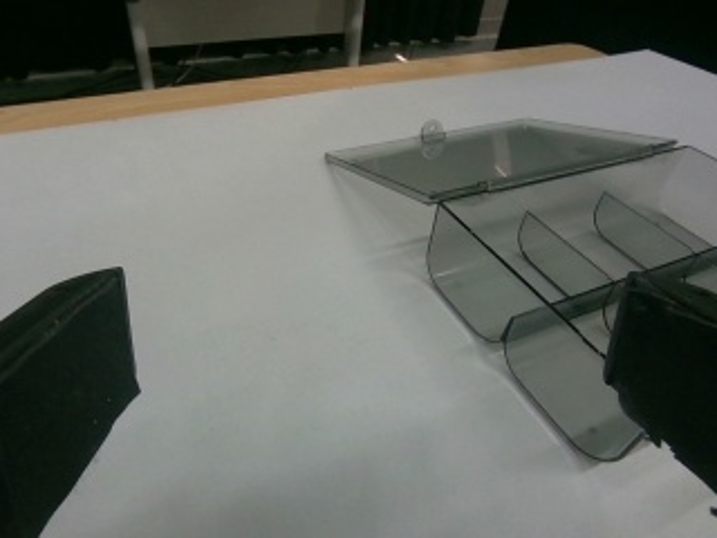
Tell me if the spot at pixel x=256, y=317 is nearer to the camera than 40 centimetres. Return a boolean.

True

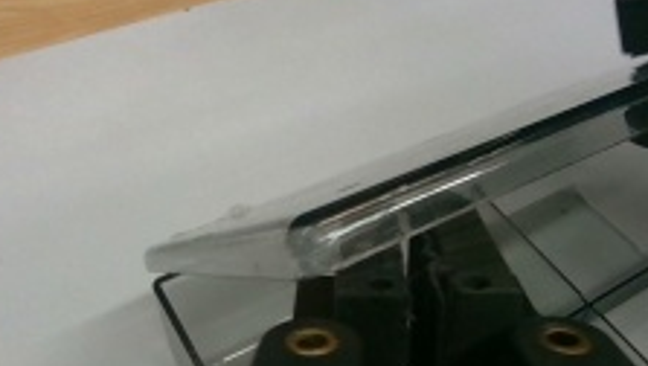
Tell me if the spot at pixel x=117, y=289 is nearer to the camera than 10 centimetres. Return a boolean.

False

